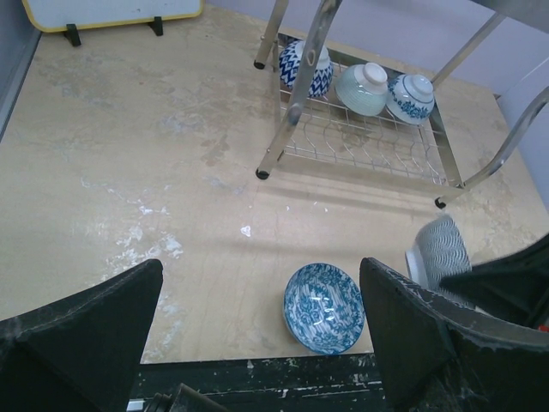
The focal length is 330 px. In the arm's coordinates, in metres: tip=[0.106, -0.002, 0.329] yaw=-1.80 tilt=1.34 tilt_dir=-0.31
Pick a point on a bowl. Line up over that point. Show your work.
Bowl: at (324, 317)
Going straight down, the gripper lands at: (184, 344)
Gap right in the image ≈ 0.189 m
Gap up in the image ≈ 0.043 m
Image right, in the arm's axes = (cos(yaw), sin(yaw)) = (cos(-1.80), sin(-1.80)) = (-0.227, -0.974)
Image up, in the arm's axes = (-sin(yaw), cos(yaw)) = (0.974, -0.227)
Move = gap right × image right + gap up × image up = 0.189 × (-0.227, -0.974) + 0.043 × (0.974, -0.227) = (-0.001, -0.194) m
New position = tip + move = (0.106, -0.002) + (-0.001, -0.194) = (0.105, -0.196) m
Length of the move = √((-0.001)² + (-0.194)²) = 0.194 m
Already lined up (within 0.02 m)? 0.194 ≥ 0.02, so no
